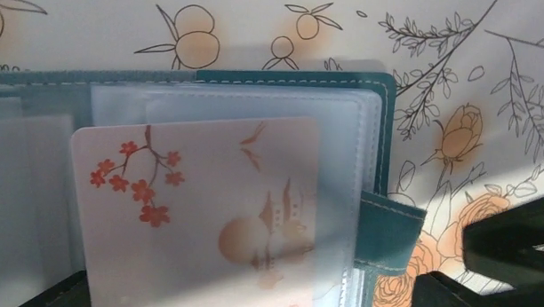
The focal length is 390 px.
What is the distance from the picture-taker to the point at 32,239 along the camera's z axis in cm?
8.7

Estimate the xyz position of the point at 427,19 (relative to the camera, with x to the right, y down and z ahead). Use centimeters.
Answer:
(4.6, -4.0, 11.6)

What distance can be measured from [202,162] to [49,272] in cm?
4.7

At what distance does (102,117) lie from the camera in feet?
0.28

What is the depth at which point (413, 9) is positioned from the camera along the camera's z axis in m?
0.11

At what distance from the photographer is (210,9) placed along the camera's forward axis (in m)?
0.09

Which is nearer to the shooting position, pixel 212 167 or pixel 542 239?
pixel 212 167

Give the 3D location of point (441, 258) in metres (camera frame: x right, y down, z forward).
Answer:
(0.061, 0.038, 0.142)

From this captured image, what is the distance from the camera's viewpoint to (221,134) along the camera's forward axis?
83 millimetres

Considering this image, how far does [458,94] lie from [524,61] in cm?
2.9

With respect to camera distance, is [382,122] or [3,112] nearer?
[3,112]

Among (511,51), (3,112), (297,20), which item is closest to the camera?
(3,112)

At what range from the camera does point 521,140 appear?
14.2cm

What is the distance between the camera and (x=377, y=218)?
0.10 m

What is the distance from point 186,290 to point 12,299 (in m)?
0.04

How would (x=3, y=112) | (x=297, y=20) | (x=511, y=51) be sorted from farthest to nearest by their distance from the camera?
(x=511, y=51) > (x=297, y=20) > (x=3, y=112)

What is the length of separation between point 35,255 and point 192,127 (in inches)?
1.96

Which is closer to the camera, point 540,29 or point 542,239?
point 542,239

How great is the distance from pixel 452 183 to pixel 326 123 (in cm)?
6.8

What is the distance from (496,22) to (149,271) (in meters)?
0.13

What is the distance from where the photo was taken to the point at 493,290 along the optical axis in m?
0.16

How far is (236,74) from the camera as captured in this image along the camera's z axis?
0.10 m

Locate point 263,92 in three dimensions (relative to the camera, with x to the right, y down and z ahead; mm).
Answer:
(-2, -14, 87)
